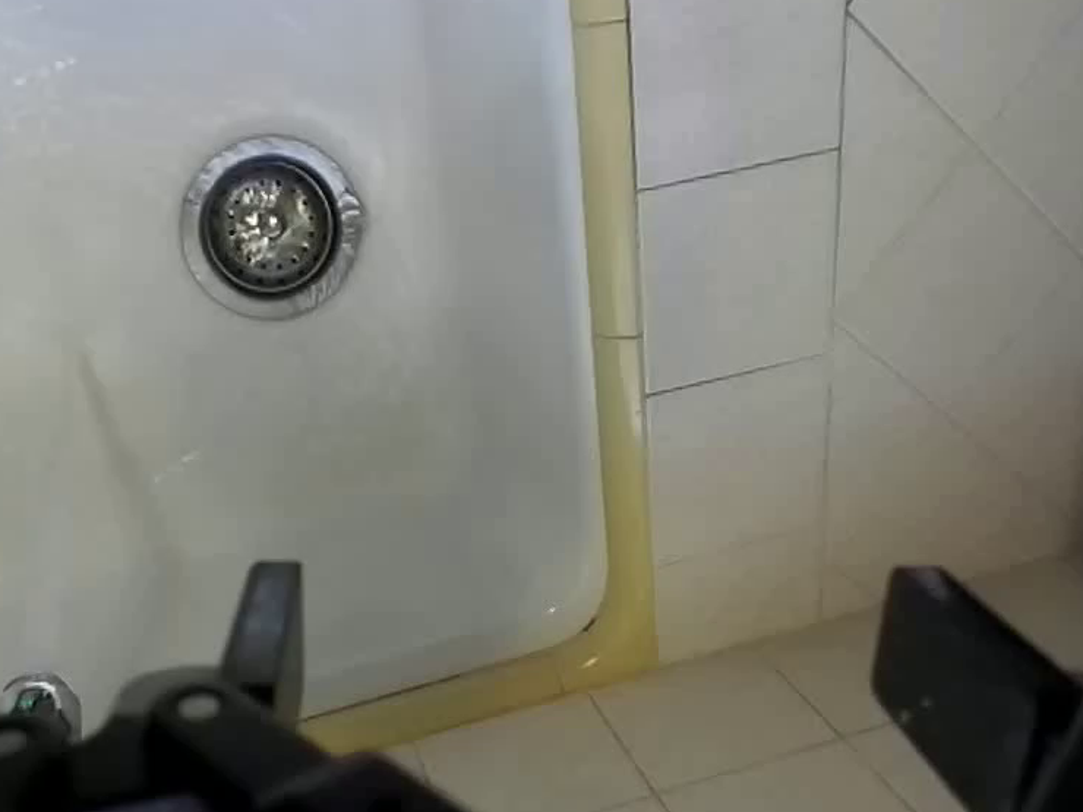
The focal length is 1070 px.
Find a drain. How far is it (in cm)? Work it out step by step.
Pixel: (270, 202)
Edges: (182, 227), (362, 227)
Size in pixels = 362 - 182 = 180 px
True size ≈ 11.2 cm
Distance = focal length * true size / size in pixels = 1070 * 11.2 / 180 = 66.6 cm
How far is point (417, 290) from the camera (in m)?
0.70
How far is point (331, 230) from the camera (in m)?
0.68
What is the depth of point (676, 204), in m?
0.54
